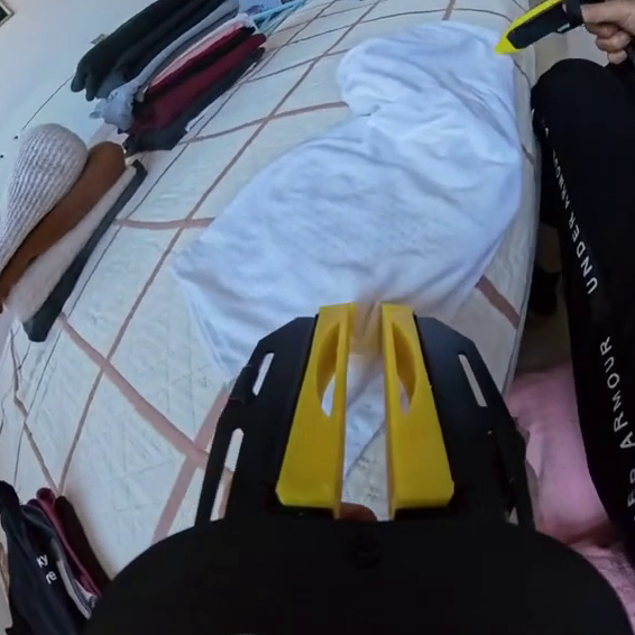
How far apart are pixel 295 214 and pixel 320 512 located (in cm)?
26.4

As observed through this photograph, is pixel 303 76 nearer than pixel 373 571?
No

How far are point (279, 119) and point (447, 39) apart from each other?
0.934ft

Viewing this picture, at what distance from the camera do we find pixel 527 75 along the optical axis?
319 millimetres

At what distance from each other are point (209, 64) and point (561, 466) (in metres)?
0.966

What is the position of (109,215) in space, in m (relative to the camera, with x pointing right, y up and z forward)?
(-0.414, 0.195, 0.531)

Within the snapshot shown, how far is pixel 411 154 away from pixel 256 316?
20.2 centimetres

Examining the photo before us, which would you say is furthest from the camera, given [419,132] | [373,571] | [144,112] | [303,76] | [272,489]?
[144,112]

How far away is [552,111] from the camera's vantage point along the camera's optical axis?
282mm

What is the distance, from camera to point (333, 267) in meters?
0.242

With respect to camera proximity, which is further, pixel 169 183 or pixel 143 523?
pixel 169 183

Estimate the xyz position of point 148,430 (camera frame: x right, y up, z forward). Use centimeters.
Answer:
(-15.8, -10.3, 26.0)

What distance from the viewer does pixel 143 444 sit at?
256mm

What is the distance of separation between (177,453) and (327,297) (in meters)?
0.176

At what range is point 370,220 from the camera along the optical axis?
24.6cm

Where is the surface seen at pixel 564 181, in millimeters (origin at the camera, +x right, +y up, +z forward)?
(278, 156, 267)

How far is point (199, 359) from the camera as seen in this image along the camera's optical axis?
266 mm

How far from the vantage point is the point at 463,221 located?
216mm

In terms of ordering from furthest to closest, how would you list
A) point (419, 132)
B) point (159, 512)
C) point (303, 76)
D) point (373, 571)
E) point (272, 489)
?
point (303, 76)
point (419, 132)
point (159, 512)
point (272, 489)
point (373, 571)

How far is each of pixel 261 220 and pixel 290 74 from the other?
0.402 metres

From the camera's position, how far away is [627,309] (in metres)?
0.176

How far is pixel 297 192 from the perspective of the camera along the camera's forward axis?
0.980ft

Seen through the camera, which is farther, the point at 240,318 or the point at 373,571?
the point at 240,318
